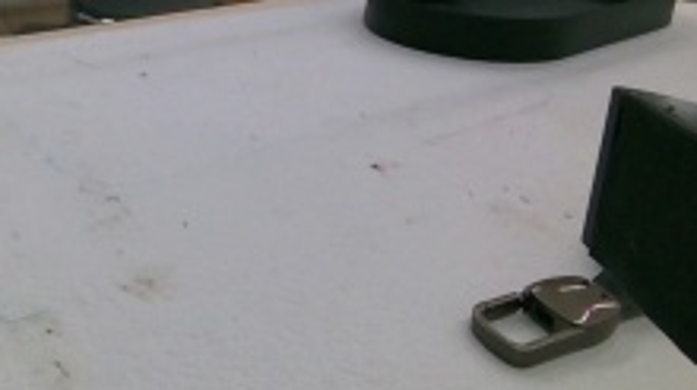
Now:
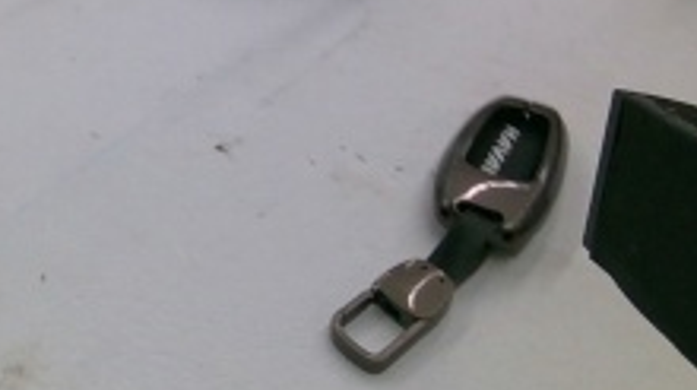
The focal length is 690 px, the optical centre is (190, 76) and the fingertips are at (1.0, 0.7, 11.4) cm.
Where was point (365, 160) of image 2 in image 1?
[530, 202]
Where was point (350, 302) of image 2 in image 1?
[494, 298]
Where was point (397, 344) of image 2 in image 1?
[544, 342]
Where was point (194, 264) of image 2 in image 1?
[334, 244]
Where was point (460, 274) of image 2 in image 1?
[629, 310]
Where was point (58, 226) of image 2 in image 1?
[206, 192]
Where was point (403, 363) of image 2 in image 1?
[551, 367]
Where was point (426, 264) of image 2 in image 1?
[587, 281]
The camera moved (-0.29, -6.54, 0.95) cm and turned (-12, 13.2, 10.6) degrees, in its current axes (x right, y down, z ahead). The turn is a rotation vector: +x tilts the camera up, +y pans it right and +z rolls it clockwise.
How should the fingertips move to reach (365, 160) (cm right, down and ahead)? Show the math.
In image 1: (530, 202)
Lens distortion: small
Corrected for the turn = (530, 202) rotated by (12, -13.2, -10.6) degrees = (351, 7)
Shift in y = 7 - 160 = -153 px
Pixels from centre = 7 - 76 = -69 px
Depth = (focal length * move down - pixels from centre * move ahead) / shift = (690 * (-6.54) - (-69) * 0.95) / (-153) = (-4512.6 - (-65.55)) / (-153) = -4447.05 / (-153) = 29.1 cm
Right of the camera = (x - centre x) * depth / focal length = (365 - 190) * 29.1 / 690 = 7.4 cm
Down from the camera = (y - centre y) * depth / focal length = (160 - 76) * 29.1 / 690 = 3.5 cm
From the fingertips = (right, down, depth) - fingertips = (7.4, 3.5, 29.1) - (1.0, 0.7, 11.4) = (6.4, 2.8, 17.7) cm
Would closing now pinch that exact spot? no
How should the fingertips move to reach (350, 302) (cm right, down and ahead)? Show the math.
In image 1: (494, 298)
Lens distortion: small
Corrected for the turn = (494, 298) rotated by (12, -13.2, -10.6) degrees = (331, 98)
Shift in y = 98 - 302 = -204 px
Pixels from centre = 98 - 76 = 22 px
Depth = (focal length * move down - pixels from centre * move ahead) / shift = (690 * (-6.54) - 22 * 0.95) / (-204) = (-4512.6 - 20.9) / (-204) = -4533.5 / (-204) = 22.2 cm
Right of the camera = (x - centre x) * depth / focal length = (350 - 190) * 22.2 / 690 = 5.1 cm
Down from the camera = (y - centre y) * depth / focal length = (302 - 76) * 22.2 / 690 = 7.3 cm
From the fingertips = (right, down, depth) - fingertips = (5.1, 7.3, 22.2) - (1.0, 0.7, 11.4) = (4.1, 6.6, 10.8) cm
Would closing now pinch that exact spot? no
